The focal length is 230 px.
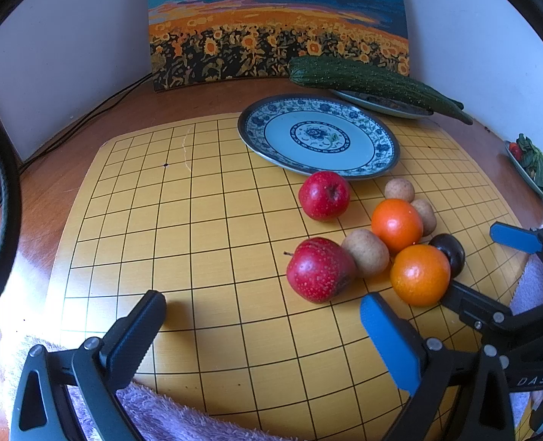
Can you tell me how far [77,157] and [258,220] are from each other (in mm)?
255

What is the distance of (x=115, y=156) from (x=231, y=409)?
0.235 metres

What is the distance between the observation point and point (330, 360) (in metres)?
0.094

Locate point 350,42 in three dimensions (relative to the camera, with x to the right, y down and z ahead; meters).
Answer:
(0.146, -0.323, 0.313)

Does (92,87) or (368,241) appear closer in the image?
(368,241)

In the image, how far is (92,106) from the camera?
0.305 metres

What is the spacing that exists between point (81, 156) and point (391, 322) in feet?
1.090

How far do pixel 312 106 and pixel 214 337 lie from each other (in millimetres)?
242

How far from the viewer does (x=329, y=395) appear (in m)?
0.083

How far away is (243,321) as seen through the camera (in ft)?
0.346

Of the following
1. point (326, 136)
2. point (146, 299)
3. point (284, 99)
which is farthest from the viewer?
point (284, 99)

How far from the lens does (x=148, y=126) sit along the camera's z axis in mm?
236

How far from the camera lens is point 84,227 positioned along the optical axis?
137mm

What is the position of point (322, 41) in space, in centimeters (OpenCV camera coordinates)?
(9.2, -31.2, 30.9)

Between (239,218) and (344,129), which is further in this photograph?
(344,129)

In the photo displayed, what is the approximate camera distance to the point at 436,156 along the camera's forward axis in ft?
0.687

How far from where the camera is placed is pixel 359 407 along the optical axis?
7.8cm

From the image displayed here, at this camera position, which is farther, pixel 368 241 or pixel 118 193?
pixel 118 193

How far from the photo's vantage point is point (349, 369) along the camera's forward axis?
0.090 metres

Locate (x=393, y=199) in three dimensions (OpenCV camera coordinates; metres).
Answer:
(0.072, -0.013, 0.123)

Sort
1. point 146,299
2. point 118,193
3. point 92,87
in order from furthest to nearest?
1. point 92,87
2. point 118,193
3. point 146,299

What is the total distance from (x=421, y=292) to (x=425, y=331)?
0.031 meters
